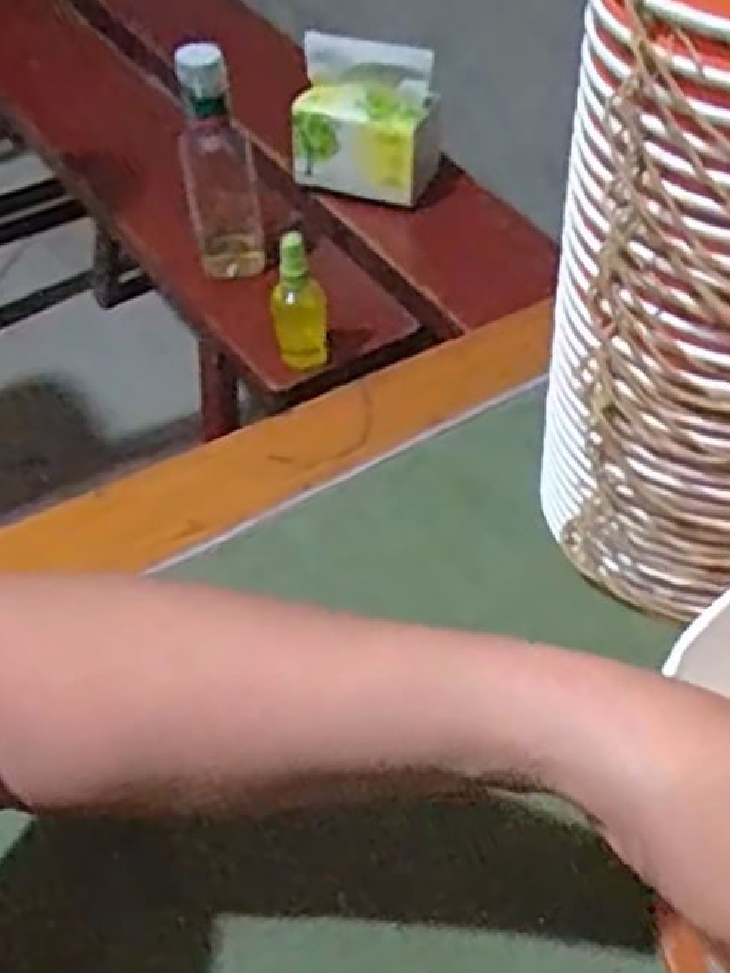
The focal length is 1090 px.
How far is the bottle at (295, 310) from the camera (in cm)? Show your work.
Endpoints: (285, 232), (310, 372)
Actual size ≈ 12.2 cm
Size in pixels = √((310 - 285)² + (372 - 232)²) = 142 px
Depth = focal length · actual size / size in pixels = 1090 · 12.2 / 142 = 93.6 cm
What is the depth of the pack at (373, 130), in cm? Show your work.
Endpoints: (365, 39), (365, 201)
Actual size ≈ 16.4 cm
Size in pixels = 201 - 39 = 162 px
Depth = focal length · actual size / size in pixels = 1090 · 16.4 / 162 = 110.3 cm
